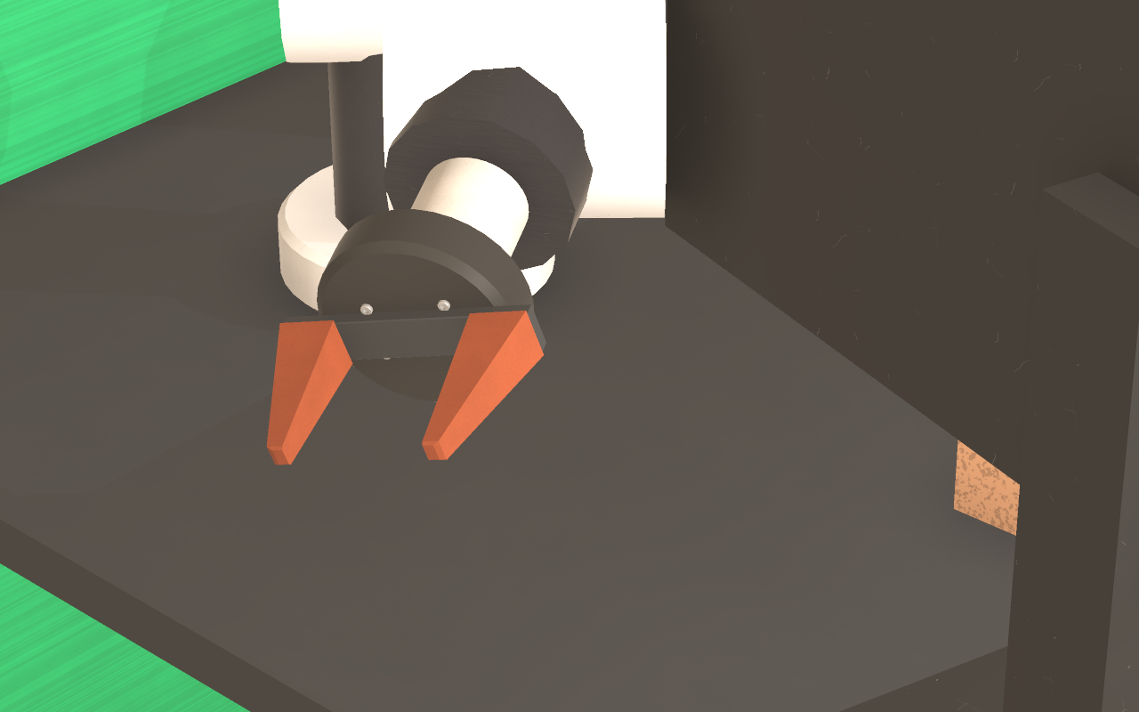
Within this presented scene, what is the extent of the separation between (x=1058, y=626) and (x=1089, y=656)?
0.73 inches

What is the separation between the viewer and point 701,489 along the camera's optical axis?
146.6cm

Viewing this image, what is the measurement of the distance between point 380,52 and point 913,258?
393 millimetres

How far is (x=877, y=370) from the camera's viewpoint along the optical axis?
50.73 inches

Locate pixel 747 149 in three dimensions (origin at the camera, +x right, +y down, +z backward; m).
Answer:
(0.074, -0.086, -1.329)

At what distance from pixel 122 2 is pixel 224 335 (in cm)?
26.0

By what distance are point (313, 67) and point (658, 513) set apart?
515 mm

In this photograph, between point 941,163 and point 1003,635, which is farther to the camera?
point 1003,635

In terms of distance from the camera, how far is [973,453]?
56.23 inches

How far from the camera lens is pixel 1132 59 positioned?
1.093m

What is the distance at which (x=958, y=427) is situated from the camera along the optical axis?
4.096ft

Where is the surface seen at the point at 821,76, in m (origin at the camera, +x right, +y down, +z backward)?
(0.100, -0.111, -1.265)

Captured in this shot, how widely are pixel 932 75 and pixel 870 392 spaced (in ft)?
1.188

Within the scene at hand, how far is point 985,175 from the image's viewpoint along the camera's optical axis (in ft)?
3.894

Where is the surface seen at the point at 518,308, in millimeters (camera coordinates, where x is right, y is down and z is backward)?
(-20, -18, -1232)

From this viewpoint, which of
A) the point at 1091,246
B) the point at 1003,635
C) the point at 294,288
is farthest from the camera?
the point at 294,288

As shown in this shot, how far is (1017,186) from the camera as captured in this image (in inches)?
46.11

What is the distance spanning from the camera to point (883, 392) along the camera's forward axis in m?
1.539

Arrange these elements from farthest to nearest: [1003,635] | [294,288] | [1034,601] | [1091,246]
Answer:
[294,288], [1003,635], [1034,601], [1091,246]

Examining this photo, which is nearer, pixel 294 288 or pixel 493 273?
pixel 493 273

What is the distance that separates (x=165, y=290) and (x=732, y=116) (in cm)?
41.2

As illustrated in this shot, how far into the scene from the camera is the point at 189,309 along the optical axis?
5.298ft
